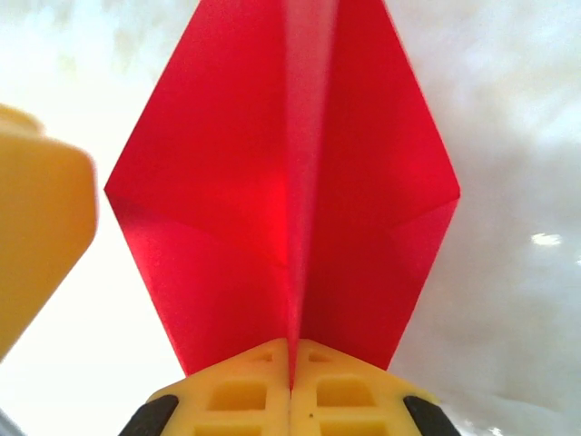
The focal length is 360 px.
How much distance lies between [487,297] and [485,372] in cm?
2.3

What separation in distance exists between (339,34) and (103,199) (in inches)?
5.57

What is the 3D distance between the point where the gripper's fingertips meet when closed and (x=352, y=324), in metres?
0.018

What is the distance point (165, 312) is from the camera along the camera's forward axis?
0.314 feet

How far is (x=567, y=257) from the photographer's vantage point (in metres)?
0.097

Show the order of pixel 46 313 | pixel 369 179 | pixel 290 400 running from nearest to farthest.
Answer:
1. pixel 290 400
2. pixel 369 179
3. pixel 46 313

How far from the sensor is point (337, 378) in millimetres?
70

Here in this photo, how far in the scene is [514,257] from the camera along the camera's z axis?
0.337 feet

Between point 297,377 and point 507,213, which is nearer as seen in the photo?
point 297,377

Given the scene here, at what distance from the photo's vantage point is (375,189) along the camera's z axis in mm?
91

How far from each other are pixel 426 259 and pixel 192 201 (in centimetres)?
6.3

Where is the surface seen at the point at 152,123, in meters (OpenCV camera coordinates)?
(-0.035, -0.025, 0.089)

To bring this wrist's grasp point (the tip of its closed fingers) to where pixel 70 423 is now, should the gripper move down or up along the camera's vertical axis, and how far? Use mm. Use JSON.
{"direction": "down", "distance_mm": 72}

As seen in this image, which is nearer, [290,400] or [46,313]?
[290,400]

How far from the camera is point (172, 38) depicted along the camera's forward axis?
158mm

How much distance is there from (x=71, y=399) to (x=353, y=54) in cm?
21.3

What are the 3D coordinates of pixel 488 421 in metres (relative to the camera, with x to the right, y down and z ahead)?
(0.059, 0.059, 0.105)

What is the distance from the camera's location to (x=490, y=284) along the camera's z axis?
10.5 centimetres

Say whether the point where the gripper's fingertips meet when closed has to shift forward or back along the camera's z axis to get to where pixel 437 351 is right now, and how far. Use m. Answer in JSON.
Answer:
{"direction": "forward", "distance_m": 0.018}

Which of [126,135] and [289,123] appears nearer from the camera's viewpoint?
[289,123]

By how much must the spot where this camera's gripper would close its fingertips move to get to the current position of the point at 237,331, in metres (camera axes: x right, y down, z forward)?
(-0.015, -0.006, 0.001)

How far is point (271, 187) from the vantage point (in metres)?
0.091

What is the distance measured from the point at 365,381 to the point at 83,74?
20.0 cm

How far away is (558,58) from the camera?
9.9cm

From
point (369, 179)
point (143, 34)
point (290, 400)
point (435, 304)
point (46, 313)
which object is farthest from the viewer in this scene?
point (46, 313)

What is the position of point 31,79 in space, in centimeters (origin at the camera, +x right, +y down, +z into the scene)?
(-15.0, -8.2, 20.3)

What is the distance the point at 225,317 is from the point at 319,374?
3.3cm
